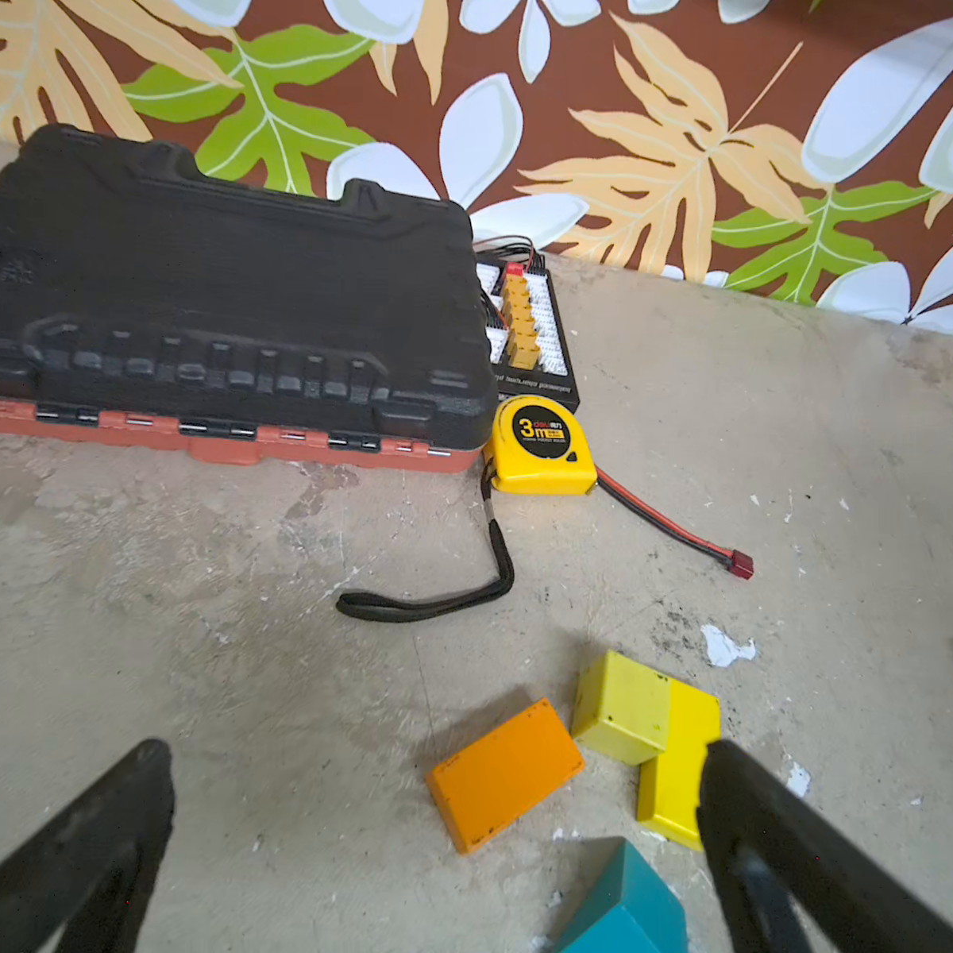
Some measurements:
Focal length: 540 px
Tell me whether the yellow brick seen at <676, 775> is left or right of the orange brick seen at <505, 775> in the image. right
Which horizontal direction must the yellow cube seen at <623, 705> itself travel to be centred in the picture? left
